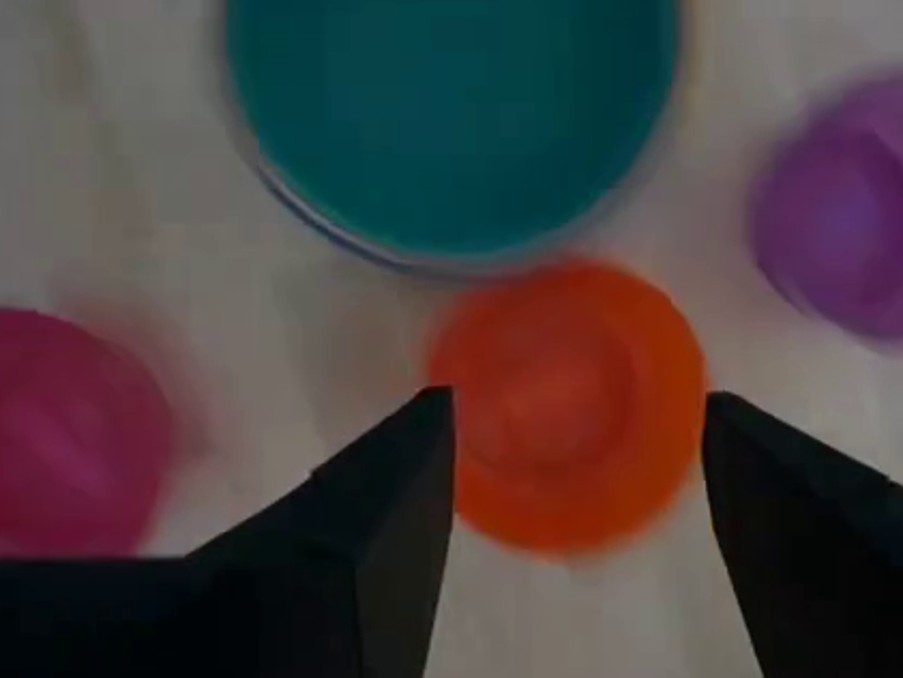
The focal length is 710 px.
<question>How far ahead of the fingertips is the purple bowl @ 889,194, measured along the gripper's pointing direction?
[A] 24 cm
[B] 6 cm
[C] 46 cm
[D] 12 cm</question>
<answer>A</answer>
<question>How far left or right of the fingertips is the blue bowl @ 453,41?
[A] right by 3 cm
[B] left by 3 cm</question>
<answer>B</answer>
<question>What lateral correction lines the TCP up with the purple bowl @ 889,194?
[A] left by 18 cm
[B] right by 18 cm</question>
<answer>B</answer>
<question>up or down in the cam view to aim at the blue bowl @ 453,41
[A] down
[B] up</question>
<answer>B</answer>
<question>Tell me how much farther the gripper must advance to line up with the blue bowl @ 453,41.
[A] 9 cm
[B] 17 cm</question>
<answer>B</answer>
